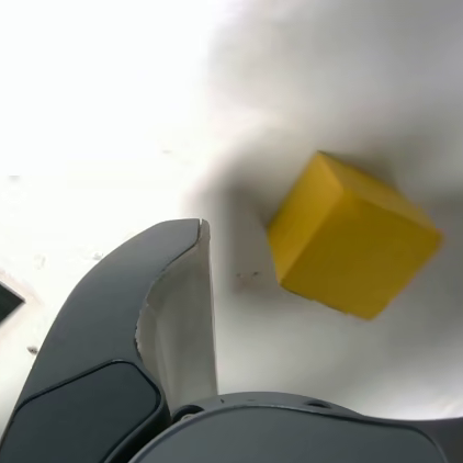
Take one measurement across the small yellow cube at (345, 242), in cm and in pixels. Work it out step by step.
Actual size ≈ 5.5 cm
Edge pixels: (282, 203), (409, 282)
Size in the image = √((409 − 282)² + (282 − 203)²) = 150 px
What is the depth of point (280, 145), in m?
0.162
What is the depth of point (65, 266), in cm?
19.1
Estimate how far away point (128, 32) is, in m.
0.142
